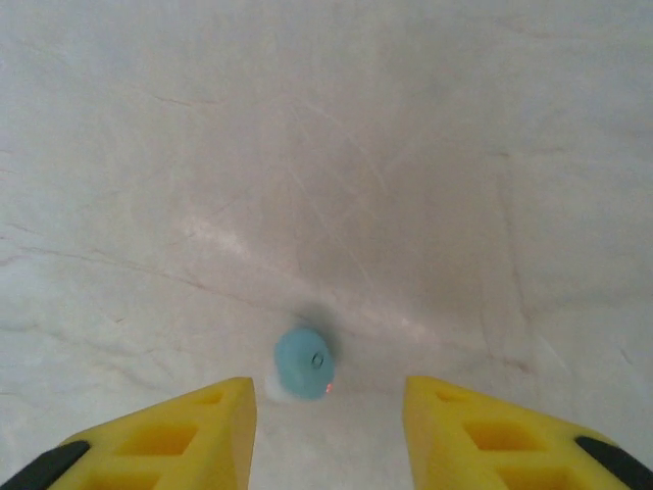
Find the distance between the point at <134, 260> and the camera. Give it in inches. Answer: Estimated at 5.0 inches.
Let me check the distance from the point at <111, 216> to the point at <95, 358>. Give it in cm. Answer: About 6.3 centimetres apart.
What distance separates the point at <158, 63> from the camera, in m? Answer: Around 0.099 metres.
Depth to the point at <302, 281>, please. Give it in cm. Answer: It's about 11.4 centimetres away.
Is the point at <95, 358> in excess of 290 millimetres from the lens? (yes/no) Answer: No.
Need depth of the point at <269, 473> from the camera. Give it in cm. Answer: Close to 15.2 centimetres.
